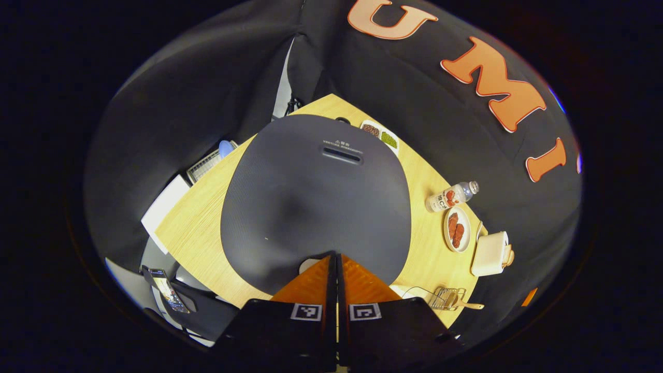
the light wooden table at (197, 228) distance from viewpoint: 24.8 cm
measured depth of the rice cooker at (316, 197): 15.2 cm
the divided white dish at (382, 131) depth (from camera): 55.4 cm
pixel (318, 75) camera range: 69.3 cm
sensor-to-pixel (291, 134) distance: 16.9 cm
